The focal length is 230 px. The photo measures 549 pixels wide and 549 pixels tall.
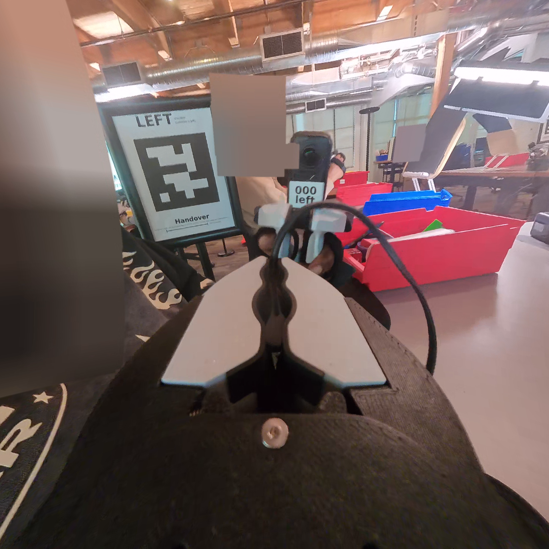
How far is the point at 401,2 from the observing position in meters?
3.58

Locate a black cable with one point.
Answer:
(383,242)

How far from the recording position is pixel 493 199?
2.81 m

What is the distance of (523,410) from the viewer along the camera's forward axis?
0.730 feet

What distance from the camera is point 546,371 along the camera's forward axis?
0.840ft

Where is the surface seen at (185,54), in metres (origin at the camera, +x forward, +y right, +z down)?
(4.026, -1.552, -3.846)

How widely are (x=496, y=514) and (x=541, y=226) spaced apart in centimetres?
82.2

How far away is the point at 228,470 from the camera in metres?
0.04

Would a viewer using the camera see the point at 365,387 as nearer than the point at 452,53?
Yes

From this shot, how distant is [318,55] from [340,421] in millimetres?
5161

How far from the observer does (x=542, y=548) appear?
13.5 cm

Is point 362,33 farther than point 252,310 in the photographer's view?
Yes

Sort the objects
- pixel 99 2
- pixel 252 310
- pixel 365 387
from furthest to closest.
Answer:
pixel 99 2, pixel 252 310, pixel 365 387

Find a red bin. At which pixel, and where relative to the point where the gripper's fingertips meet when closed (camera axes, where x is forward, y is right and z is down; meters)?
[445,252], offset (0.266, 0.305, -0.031)

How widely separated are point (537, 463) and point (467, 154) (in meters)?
4.82

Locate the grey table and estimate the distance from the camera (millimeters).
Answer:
(490,341), 303 millimeters

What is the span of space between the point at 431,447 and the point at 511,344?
1.200 feet

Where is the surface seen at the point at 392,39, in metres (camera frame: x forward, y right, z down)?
(3.561, 1.828, -3.640)

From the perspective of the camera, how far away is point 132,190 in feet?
1.70

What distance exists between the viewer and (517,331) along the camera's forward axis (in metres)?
0.31
